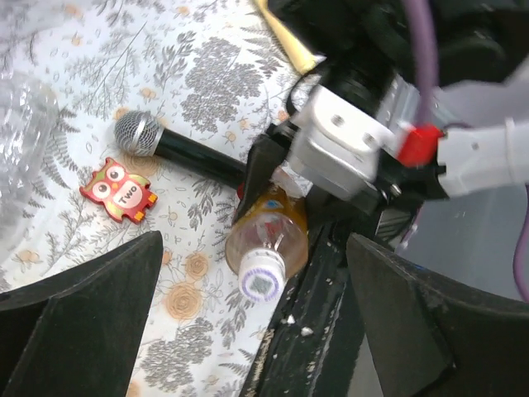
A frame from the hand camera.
[request] From the viewpoint of someone facing the lens, which side is the cap near x=261, y=270 on when compared to the microphone, left or right?
[reply] Left
[request] If a cursor that belongs on the microphone sat on the bottle near x=267, y=244 instead, which way would it be off, left or right?
[reply] Right
[request] If a radar at the camera scanned the scene, which of the bottle near x=267, y=244 or the owl block near x=124, y=193 would give the longer echo delay?
[reply] The owl block
[request] Scanning the picture right to left like Arabic text, which would you reach first, the bottle near x=267, y=244 or the owl block near x=124, y=193?
[reply] The bottle
[request] Starting at the camera, which would the arm touch after the shorter straight move, the microphone or the cap near x=261, y=270?
[reply] The cap
[request] To focus on the microphone instead of the cap near x=261, y=270, should a photographer set the lens farther or nearer?
[reply] Farther
